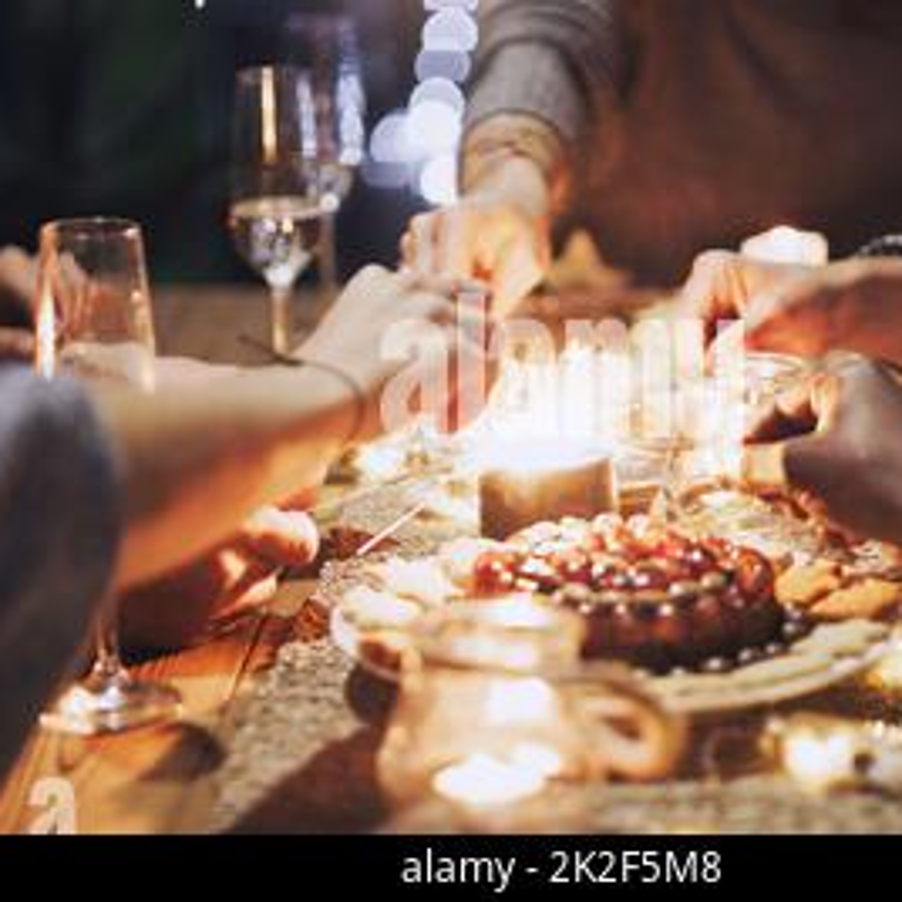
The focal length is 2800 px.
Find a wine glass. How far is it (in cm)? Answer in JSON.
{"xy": [126, 355], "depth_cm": 135.0}
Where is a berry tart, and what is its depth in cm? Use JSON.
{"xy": [647, 590], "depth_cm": 128.6}
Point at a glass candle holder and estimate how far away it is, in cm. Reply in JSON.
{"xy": [513, 725], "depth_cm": 115.1}
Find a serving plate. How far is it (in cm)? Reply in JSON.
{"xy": [688, 688], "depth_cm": 122.8}
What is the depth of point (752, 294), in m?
1.803
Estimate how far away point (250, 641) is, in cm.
139.1
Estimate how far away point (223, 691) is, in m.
1.326
